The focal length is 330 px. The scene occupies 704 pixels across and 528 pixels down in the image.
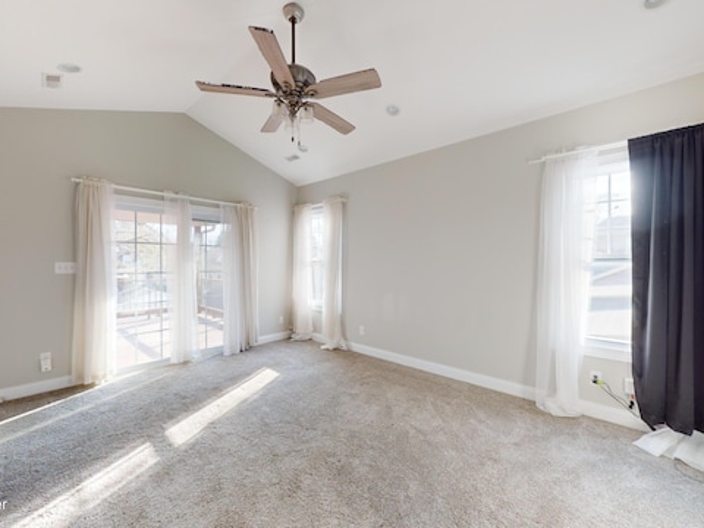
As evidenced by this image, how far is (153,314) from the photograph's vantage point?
3.93 metres

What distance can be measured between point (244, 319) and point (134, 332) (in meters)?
1.36

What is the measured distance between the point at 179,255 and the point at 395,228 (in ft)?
8.97

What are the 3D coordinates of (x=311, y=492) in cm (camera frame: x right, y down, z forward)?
(-24, 131, 189)

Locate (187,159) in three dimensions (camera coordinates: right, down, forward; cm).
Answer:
(-211, -134, 411)

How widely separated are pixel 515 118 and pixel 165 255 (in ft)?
13.7

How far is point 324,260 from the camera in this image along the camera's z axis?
4.98 metres

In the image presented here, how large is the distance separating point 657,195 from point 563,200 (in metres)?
0.59

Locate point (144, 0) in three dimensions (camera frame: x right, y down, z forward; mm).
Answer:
(-1312, -1657, 2016)

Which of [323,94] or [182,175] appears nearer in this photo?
[323,94]

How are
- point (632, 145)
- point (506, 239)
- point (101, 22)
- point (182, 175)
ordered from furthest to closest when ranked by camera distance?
point (182, 175) > point (506, 239) > point (632, 145) > point (101, 22)

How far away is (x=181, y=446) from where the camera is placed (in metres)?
2.29

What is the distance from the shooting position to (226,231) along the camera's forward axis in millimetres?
4530

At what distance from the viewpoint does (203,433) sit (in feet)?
8.11

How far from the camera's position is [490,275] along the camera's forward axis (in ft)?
11.4

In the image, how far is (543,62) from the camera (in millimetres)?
2566

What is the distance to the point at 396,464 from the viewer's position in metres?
2.17

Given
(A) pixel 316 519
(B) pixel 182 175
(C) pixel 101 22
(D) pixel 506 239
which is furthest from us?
(B) pixel 182 175

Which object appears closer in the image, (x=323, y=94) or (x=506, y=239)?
(x=323, y=94)

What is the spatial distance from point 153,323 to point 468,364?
3.72 metres

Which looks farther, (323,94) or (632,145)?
(632,145)

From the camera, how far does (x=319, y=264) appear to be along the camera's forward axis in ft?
17.4

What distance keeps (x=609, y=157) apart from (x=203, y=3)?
130 inches
